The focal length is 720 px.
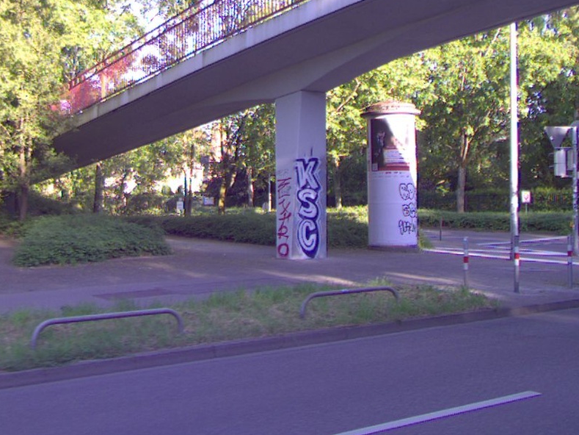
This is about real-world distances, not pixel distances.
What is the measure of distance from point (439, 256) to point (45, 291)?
32.1 feet

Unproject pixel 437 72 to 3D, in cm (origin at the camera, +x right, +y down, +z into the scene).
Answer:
(848, -824, 4422)

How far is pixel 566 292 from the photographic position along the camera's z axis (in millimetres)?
12735

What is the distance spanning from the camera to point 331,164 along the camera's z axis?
5628cm

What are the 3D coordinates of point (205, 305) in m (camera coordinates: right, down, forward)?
(-1.15, 1.14, 9.75)

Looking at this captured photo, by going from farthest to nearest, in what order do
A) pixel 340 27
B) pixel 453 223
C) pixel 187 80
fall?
pixel 453 223
pixel 187 80
pixel 340 27

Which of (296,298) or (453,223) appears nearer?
(296,298)

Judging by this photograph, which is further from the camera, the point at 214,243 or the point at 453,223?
the point at 453,223

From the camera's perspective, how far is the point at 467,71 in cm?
4677

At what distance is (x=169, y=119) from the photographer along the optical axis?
23.0 meters

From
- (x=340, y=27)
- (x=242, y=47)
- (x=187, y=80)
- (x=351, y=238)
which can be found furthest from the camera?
(x=351, y=238)

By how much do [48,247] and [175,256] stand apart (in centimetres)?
287

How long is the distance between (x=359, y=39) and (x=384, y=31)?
68 cm

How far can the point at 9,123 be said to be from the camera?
23.8 meters

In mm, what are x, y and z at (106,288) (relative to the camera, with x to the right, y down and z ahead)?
(-2954, 1107, 11434)

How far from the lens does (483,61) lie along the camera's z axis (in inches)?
1725

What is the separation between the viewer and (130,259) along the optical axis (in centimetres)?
1532

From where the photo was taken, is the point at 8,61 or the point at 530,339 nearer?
the point at 530,339

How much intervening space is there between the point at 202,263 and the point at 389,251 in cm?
565

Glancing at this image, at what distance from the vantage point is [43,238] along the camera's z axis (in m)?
15.4

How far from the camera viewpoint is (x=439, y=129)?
59.4 m

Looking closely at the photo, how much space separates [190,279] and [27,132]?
13.5 m

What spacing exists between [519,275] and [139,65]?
37.0 feet
